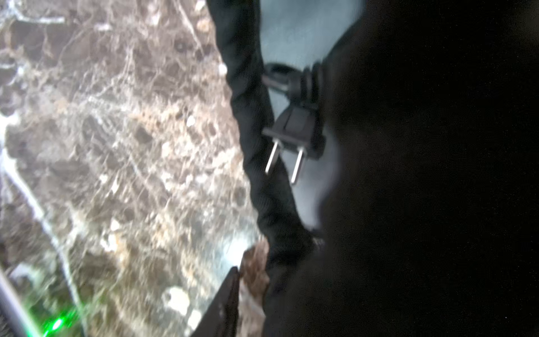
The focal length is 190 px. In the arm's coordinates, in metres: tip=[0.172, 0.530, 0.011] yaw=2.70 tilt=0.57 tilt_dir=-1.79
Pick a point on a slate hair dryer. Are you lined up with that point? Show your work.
Slate hair dryer: pixel (291, 35)
Where the gripper would land: (269, 275)
Gap right in the picture ≈ 0.011 m
Gap up in the picture ≈ 0.124 m
Picture right, in the arm's axes = (cos(yaw), sin(yaw)) = (cos(2.70), sin(2.70)) = (-0.904, 0.427)
Picture up, in the arm's axes = (-sin(yaw), cos(yaw)) = (-0.427, -0.904)
Move = gap right × picture right + gap up × picture up = 0.011 × (-0.904, 0.427) + 0.124 × (-0.427, -0.904) = (-0.063, -0.107) m
New position = tip + move = (0.172, 0.530) + (-0.063, -0.107) = (0.109, 0.423) m
Length of the move = √((-0.063)² + (-0.107)²) = 0.124 m
Lined up (within 0.02 m)? 0.124 ≥ 0.02, so no
